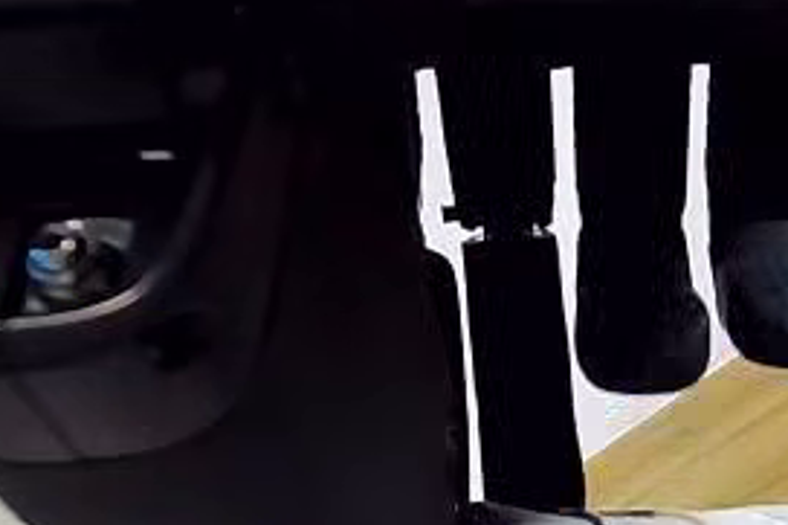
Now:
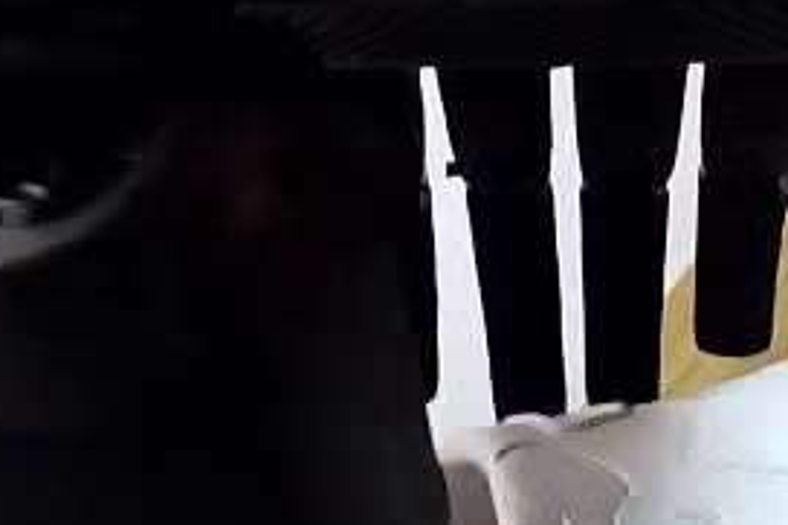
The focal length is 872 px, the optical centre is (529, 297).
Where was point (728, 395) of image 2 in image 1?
out of view
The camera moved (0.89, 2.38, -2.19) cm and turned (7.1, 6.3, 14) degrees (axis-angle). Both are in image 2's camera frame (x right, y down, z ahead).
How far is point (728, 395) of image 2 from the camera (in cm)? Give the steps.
Same point in image 1: out of view, so can't triangulate
Depth by eye ≈ 13.4 cm
